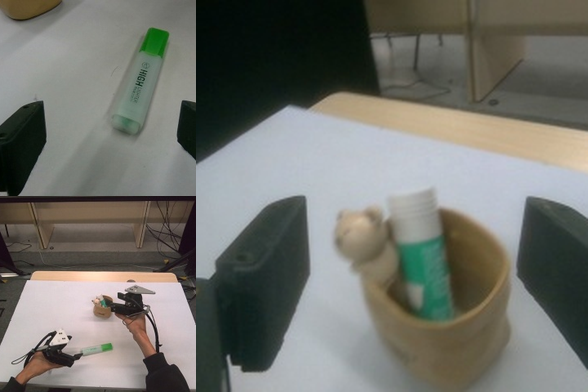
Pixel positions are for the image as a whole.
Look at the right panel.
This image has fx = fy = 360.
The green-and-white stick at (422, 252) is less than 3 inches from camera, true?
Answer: no
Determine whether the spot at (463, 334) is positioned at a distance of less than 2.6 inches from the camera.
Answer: no
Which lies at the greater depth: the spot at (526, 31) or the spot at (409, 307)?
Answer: the spot at (526, 31)
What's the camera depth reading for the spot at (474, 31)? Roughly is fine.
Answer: about 59 inches
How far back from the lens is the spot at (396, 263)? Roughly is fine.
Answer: about 7 inches
